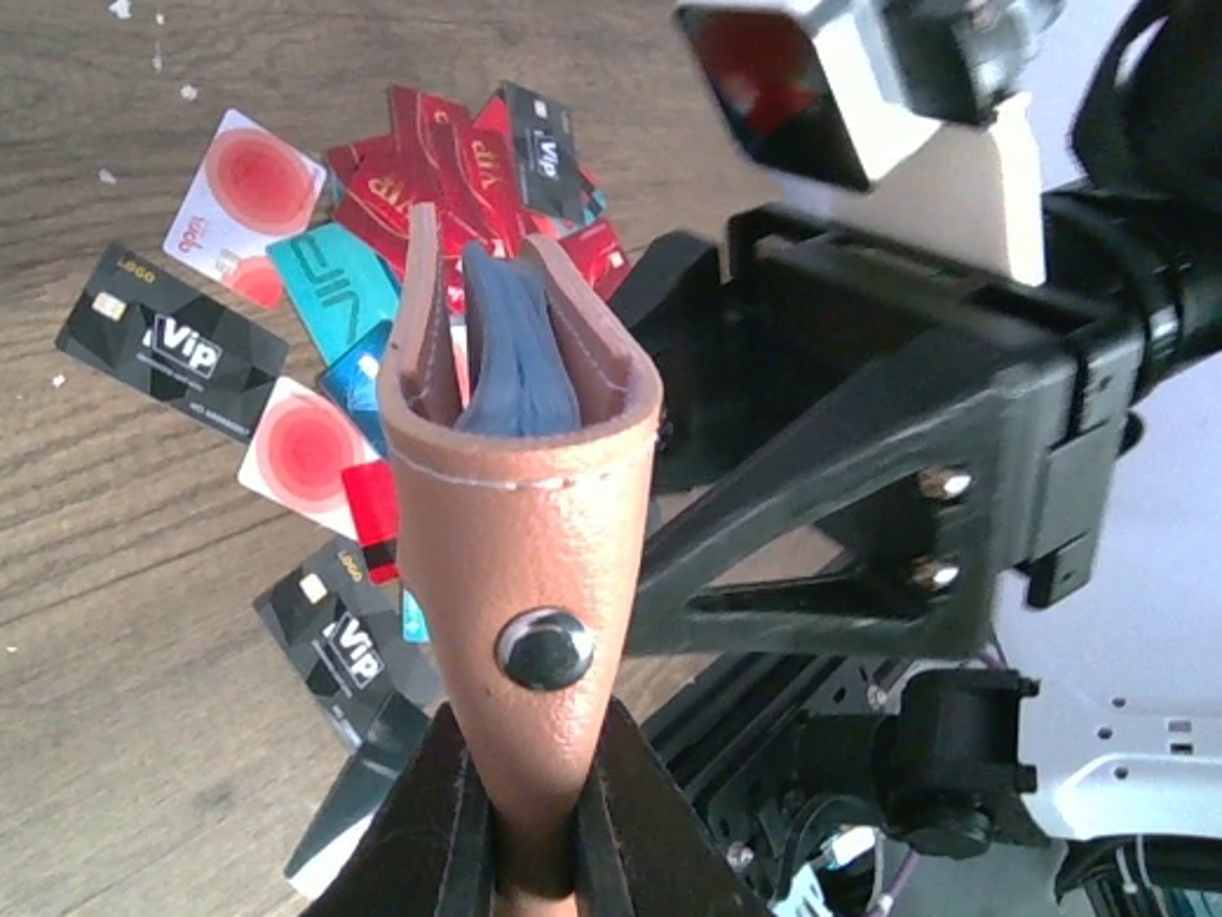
real length of the card at (139, 324) (metres): 0.08
the card at (139, 324) depth estimate (metres): 0.37
